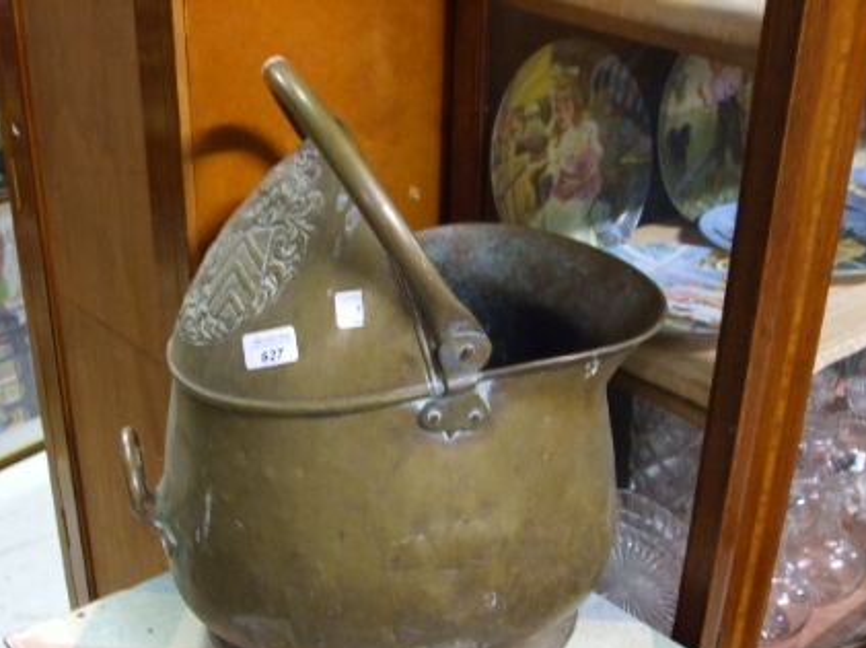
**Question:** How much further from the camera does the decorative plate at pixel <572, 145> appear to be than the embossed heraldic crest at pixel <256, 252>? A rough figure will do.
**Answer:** 0.4 meters

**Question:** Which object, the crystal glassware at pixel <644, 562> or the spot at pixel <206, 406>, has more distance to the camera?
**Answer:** The crystal glassware at pixel <644, 562>

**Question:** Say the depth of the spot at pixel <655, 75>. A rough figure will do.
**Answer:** 1.7 meters

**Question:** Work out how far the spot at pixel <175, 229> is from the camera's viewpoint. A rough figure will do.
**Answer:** 1.6 meters

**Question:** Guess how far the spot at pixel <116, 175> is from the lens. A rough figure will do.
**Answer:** 1.7 meters

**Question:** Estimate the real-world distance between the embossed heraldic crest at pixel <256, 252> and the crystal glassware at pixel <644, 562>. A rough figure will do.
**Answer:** 0.6 meters

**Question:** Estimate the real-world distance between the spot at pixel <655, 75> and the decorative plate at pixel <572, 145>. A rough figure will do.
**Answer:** 0.1 meters

